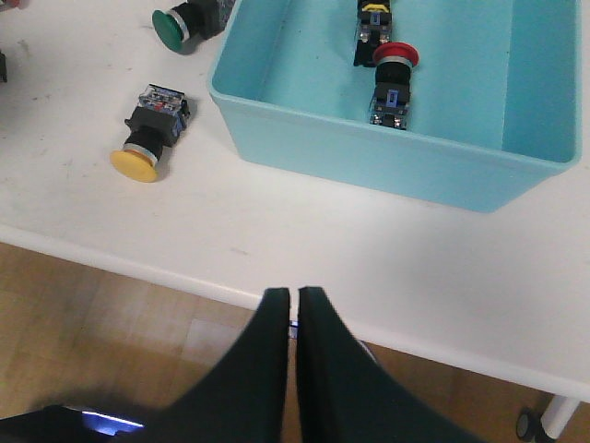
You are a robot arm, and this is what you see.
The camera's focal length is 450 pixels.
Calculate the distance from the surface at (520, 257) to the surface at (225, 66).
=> Around 26.8 cm
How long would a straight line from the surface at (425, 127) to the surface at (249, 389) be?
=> Around 36.5 cm
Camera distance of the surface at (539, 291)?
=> Around 35.1 cm
